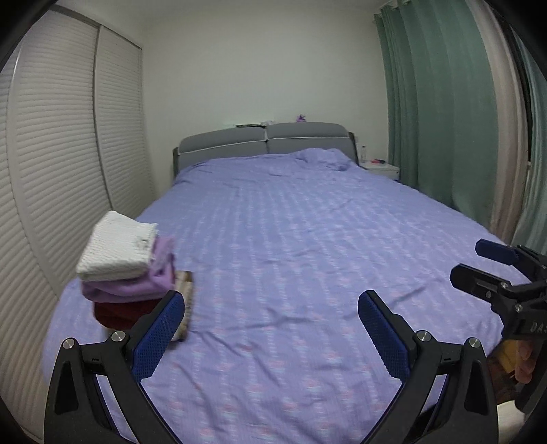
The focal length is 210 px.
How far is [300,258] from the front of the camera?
0.554 meters

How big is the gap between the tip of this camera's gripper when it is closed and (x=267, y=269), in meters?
0.397

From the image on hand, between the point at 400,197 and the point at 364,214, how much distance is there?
348 mm

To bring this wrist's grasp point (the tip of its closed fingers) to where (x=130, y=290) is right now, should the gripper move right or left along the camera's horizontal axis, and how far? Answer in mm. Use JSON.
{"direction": "left", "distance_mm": 225}

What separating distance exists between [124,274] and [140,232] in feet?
0.366

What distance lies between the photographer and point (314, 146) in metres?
1.849

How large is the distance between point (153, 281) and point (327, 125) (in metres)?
2.158

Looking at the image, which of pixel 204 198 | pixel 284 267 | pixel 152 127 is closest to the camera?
pixel 284 267

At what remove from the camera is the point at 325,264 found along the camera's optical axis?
1.736 ft

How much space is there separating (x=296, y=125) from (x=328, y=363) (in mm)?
2058

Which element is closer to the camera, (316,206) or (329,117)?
(316,206)

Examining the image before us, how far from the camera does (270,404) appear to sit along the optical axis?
25.2 centimetres

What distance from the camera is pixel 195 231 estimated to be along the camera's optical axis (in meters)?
0.746

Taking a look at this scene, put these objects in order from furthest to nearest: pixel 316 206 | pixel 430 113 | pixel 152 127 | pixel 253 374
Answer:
pixel 152 127, pixel 430 113, pixel 316 206, pixel 253 374

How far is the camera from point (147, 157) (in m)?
1.975

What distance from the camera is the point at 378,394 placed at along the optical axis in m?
0.242

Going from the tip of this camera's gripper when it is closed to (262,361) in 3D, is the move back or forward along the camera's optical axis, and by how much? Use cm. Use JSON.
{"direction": "forward", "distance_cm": 19.4}

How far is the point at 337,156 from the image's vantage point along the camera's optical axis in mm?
1515

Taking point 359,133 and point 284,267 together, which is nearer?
point 284,267

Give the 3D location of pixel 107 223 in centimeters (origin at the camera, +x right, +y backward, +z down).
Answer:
(-33.6, -33.8, -1.9)

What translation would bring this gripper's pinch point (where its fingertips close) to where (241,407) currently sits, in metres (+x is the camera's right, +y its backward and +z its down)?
(-0.045, -0.115, 0.244)

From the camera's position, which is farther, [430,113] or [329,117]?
[329,117]

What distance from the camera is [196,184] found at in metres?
1.378

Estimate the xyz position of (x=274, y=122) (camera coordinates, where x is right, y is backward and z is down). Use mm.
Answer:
(45, -2003, -1166)

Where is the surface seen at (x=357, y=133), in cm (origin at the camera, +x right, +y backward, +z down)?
(101.3, -210.7, -115.3)

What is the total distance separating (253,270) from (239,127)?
5.788ft

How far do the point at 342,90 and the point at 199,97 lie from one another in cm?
157.4
